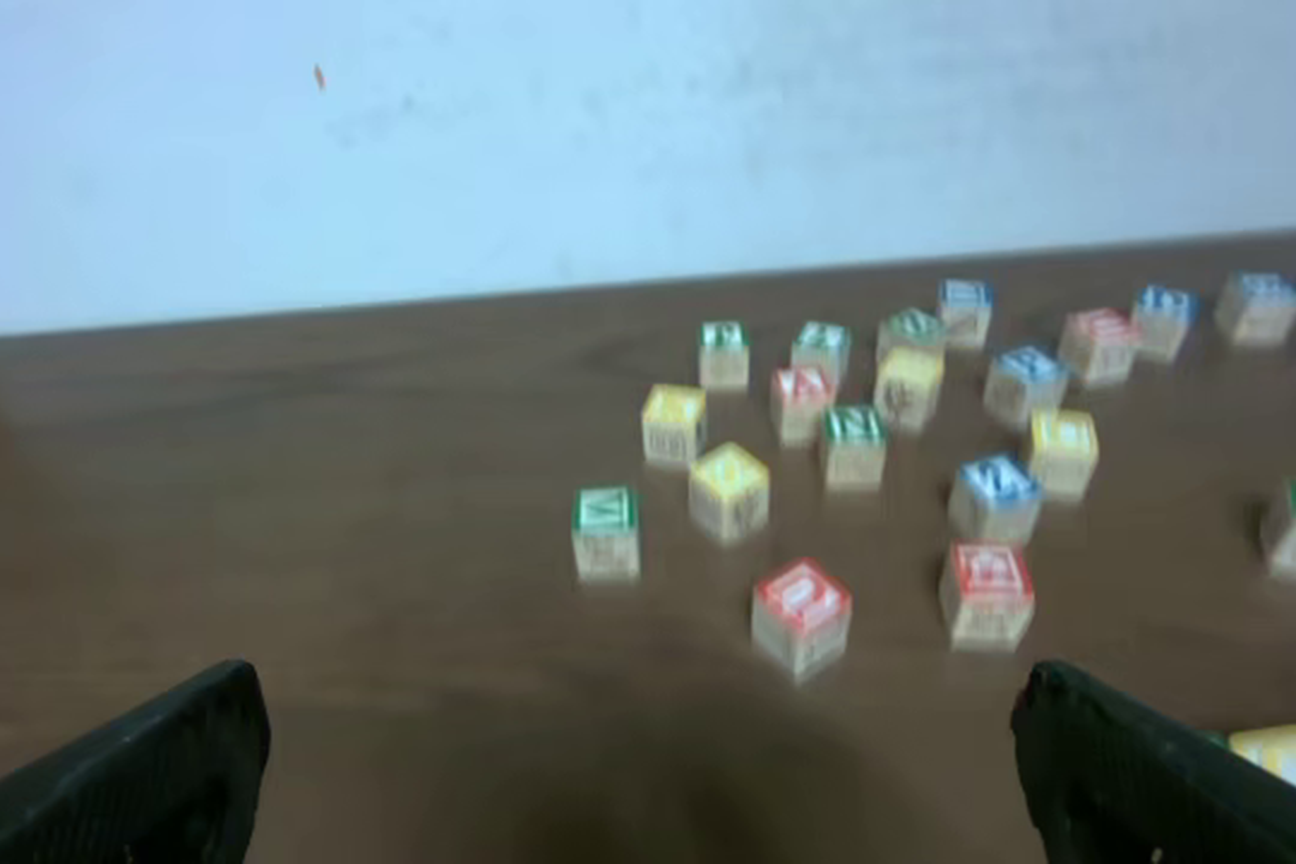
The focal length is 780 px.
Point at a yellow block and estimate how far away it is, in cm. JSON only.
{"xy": [728, 471], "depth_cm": 38.5}
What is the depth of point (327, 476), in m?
0.450
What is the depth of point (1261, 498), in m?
0.386
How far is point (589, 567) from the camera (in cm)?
37.4
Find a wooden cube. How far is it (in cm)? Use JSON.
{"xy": [802, 601], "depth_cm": 32.0}
